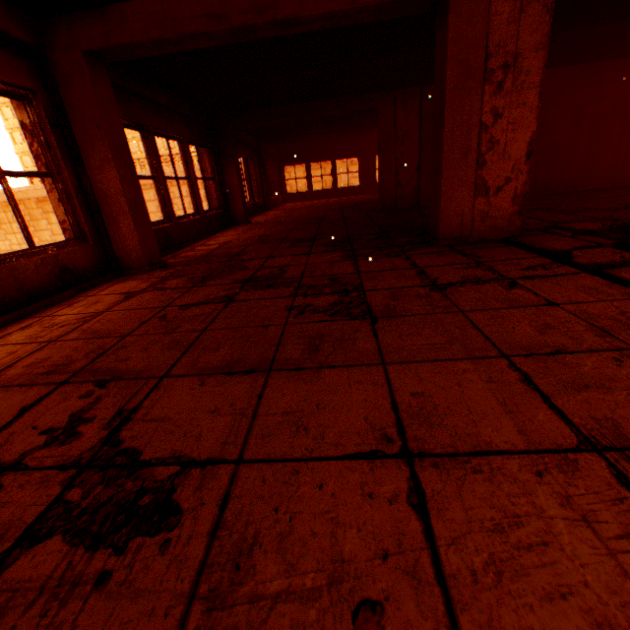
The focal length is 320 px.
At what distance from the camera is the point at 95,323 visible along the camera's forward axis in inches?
97.9

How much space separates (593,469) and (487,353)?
0.66 m

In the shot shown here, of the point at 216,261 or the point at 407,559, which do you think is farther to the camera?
the point at 216,261

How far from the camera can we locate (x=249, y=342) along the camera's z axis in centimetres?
189

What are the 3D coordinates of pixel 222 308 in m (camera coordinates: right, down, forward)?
(-0.73, -0.05, 2.49)

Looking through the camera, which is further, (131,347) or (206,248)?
(206,248)

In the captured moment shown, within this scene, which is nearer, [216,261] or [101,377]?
[101,377]

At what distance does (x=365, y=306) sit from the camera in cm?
222

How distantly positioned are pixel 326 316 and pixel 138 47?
3582mm

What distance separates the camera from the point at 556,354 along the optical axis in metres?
1.43

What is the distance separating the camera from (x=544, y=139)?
757cm

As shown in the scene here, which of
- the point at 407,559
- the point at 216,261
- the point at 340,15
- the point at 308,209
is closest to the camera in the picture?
the point at 407,559

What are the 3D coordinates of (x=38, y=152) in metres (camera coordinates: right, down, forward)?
(-3.19, -1.88, 3.64)

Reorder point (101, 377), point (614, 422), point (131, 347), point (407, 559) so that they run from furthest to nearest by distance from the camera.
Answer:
point (131, 347), point (101, 377), point (614, 422), point (407, 559)

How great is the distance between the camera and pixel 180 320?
92.5 inches

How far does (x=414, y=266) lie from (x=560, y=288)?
118cm

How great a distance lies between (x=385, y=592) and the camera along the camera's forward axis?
0.68 meters

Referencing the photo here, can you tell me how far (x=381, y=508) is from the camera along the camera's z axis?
0.85 meters

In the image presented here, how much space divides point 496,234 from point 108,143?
4.59 metres

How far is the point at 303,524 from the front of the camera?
0.84 meters

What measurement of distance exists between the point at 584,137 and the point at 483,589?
10.3 metres

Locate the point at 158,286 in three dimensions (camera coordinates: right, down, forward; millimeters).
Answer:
(-1659, -298, 3350)

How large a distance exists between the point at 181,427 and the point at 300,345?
75cm
